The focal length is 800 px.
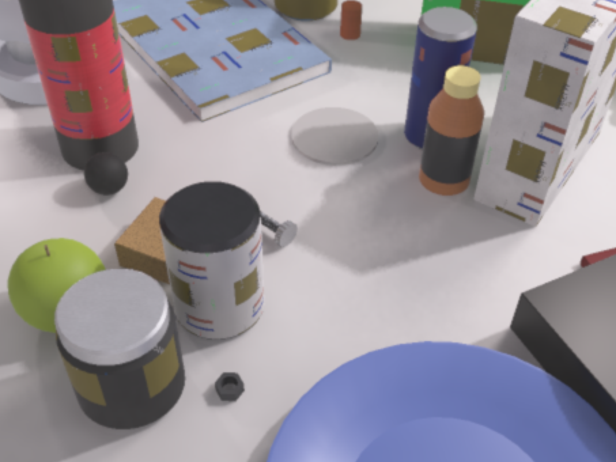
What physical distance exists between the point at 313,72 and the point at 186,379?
41.0 cm

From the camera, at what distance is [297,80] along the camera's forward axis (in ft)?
2.882

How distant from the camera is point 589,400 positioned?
577 millimetres

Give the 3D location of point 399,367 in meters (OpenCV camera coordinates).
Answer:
(0.069, 0.103, 0.599)

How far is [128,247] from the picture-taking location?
0.668 m

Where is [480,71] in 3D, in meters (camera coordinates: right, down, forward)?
(0.195, -0.180, 0.905)

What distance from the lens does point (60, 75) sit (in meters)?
0.700

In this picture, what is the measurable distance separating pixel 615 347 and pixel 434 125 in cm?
25.1

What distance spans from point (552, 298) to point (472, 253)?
108 mm

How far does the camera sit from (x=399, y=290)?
677 millimetres

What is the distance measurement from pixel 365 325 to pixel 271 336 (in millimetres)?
77

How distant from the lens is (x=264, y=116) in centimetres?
84.2

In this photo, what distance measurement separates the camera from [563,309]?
0.607 metres

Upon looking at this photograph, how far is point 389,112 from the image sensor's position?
2.789 feet
